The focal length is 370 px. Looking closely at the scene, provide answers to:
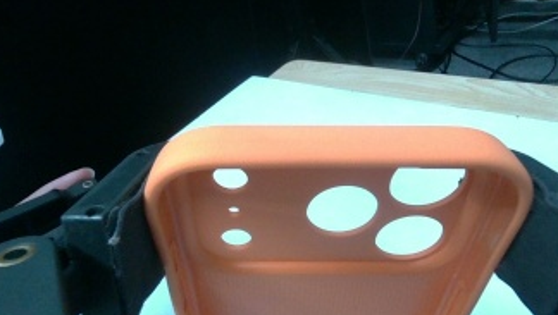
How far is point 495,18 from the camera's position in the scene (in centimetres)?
141.2

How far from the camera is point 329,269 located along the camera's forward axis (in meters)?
0.09

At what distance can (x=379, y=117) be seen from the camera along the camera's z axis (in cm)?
43.6

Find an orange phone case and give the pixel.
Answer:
(333, 222)

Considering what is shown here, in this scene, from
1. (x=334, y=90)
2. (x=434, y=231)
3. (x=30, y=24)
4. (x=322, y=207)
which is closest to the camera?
(x=434, y=231)

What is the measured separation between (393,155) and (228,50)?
133.8 centimetres

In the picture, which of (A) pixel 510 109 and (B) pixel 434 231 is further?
(A) pixel 510 109

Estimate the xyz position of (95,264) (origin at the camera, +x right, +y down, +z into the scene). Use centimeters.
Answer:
(-3.3, 1.9, 6.8)

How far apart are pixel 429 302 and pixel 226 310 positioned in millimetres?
52

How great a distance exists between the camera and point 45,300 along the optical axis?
5.5cm

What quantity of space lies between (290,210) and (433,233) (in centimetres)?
25.5

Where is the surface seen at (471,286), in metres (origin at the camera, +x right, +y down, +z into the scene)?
(0.044, 0.030, 0.086)

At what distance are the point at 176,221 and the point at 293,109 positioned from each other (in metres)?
0.43

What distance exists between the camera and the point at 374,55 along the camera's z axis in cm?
168.5

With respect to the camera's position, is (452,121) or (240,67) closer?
(452,121)

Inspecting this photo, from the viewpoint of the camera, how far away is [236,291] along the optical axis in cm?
9.5

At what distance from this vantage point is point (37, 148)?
87.2 cm

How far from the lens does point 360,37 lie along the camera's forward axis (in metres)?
1.49
